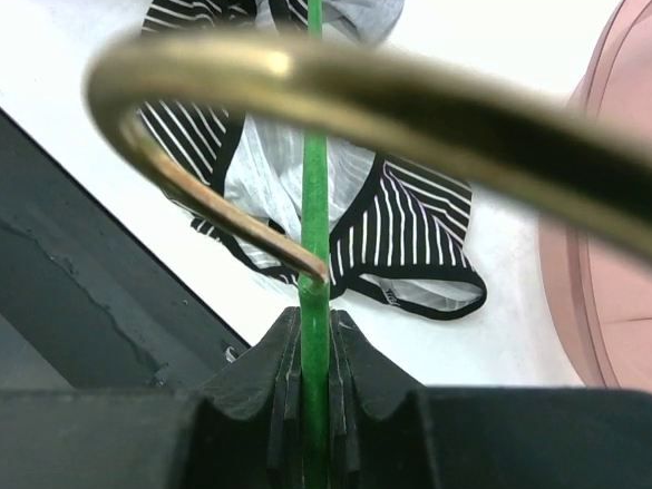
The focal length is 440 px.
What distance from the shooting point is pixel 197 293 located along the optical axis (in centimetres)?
38.3

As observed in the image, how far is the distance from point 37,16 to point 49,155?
0.442 feet

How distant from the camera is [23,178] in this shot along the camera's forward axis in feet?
1.303

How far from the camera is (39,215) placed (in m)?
0.394

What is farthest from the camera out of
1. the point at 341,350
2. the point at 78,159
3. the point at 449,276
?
the point at 78,159

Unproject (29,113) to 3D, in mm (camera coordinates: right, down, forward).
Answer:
(-277, -123, 402)

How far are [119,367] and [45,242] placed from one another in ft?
0.438

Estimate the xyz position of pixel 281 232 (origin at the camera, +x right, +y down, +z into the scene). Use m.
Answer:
(-0.031, -0.008, 0.304)

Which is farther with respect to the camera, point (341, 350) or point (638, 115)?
point (638, 115)

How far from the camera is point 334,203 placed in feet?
0.974

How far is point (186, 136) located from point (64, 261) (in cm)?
18.1

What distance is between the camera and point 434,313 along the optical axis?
0.367 m

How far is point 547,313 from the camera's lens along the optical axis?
1.219 feet

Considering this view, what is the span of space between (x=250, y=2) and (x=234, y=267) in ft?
0.710

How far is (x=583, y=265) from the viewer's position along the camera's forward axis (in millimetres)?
269

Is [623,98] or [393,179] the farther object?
[623,98]

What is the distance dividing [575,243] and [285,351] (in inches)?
9.37

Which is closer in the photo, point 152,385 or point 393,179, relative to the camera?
point 393,179

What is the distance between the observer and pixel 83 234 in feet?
1.285

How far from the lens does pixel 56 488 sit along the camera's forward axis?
0.092ft

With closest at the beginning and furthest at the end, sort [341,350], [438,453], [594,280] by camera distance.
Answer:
1. [438,453]
2. [341,350]
3. [594,280]

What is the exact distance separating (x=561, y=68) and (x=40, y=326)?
0.517 metres

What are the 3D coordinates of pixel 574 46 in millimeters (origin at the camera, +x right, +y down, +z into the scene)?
(218, -174, 388)
